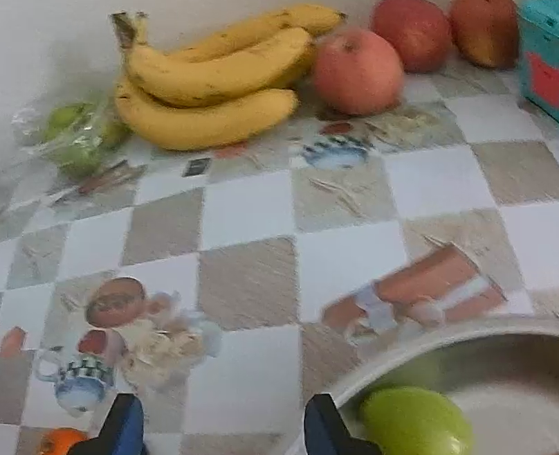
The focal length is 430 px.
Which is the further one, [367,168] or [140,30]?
[140,30]

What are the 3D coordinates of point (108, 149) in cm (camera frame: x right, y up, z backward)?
(-17.2, 8.5, -40.8)

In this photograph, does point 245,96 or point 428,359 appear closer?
point 428,359

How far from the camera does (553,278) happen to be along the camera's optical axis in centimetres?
20.9

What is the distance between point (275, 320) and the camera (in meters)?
0.241

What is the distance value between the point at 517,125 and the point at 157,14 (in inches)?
14.23

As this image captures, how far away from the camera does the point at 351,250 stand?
0.257m

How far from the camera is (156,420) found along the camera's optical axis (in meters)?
0.218

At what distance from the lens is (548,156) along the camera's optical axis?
0.873 ft

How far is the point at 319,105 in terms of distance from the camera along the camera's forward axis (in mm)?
366

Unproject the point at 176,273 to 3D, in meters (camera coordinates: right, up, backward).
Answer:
(-0.070, -0.031, -0.282)

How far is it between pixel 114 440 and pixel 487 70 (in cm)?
40.6

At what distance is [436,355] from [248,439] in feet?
0.342

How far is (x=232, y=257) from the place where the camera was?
0.909ft

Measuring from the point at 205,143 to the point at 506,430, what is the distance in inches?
11.88

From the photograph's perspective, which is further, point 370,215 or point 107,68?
point 107,68

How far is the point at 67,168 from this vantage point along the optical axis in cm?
38.8
